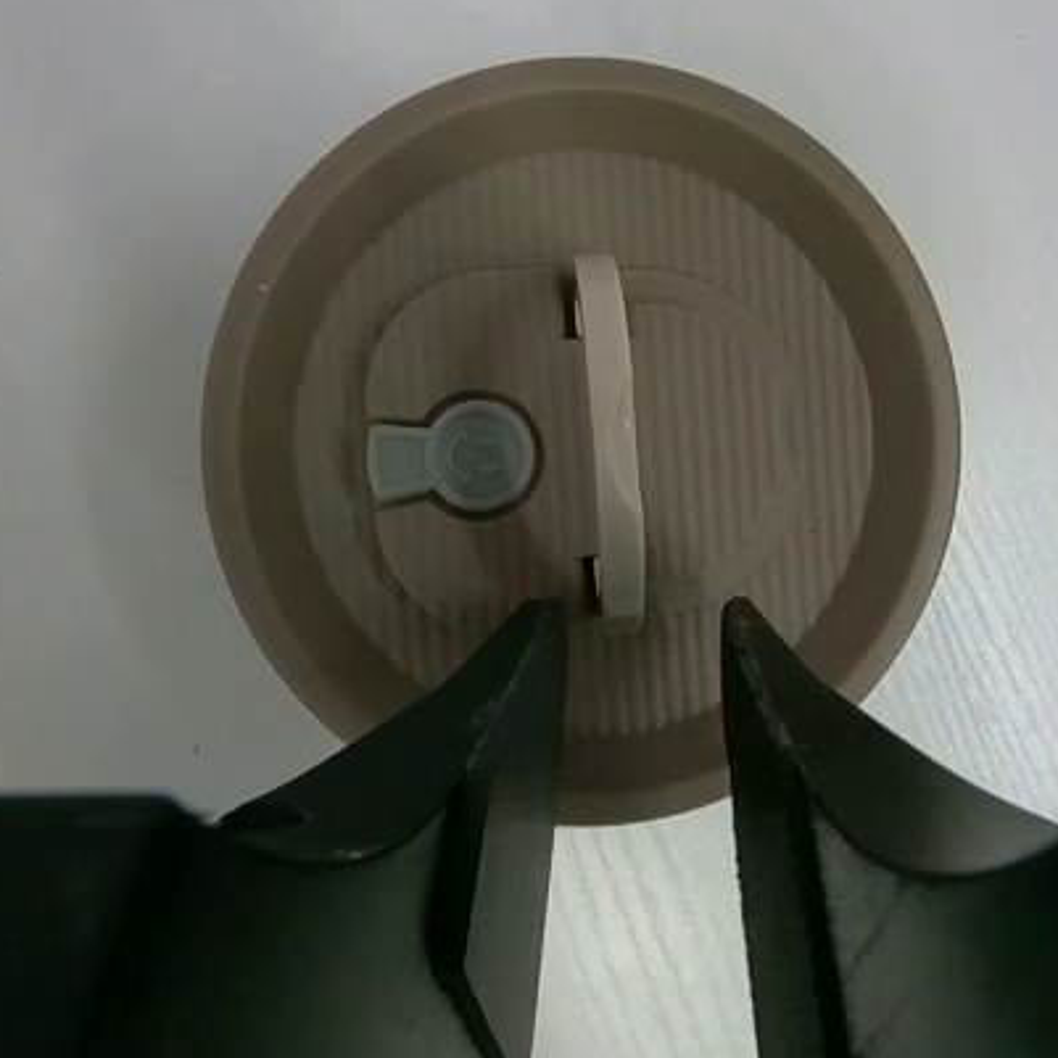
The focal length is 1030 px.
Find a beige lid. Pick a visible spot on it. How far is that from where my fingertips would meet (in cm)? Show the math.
Where the fingertips would meet: pixel (634, 625), depth: about 14.9 cm
Beige lid: pixel (610, 225), depth: about 16.7 cm
Forward = object depth - fingertip depth = 16.7 - 14.9 = 1.8 cm
Right of the fingertips: about -0.4 cm
Down from the fingertips: about -6.2 cm
Total distance = sqrt(forward^2 + right^2 + down^2) = sqrt(1.8^2 + (-0.4)^2 + (-6.2)^2) = 6.5 cm
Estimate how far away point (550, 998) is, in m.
0.212
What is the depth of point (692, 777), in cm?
16.4
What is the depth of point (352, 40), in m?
0.215
